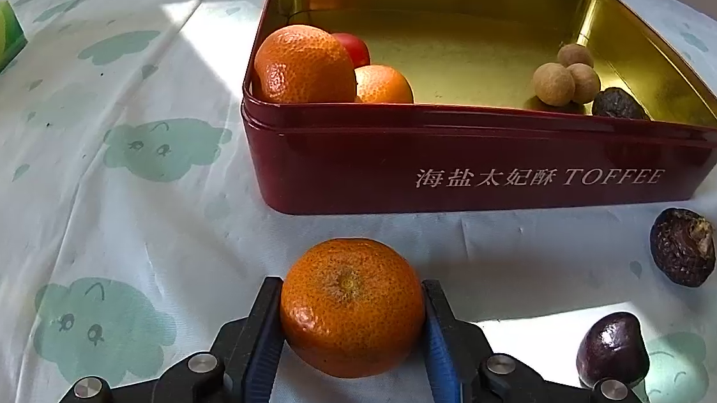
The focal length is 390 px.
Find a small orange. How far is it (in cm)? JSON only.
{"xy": [353, 311], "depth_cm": 9.4}
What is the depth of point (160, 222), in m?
0.145
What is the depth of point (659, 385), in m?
0.101
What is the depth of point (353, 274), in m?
0.101
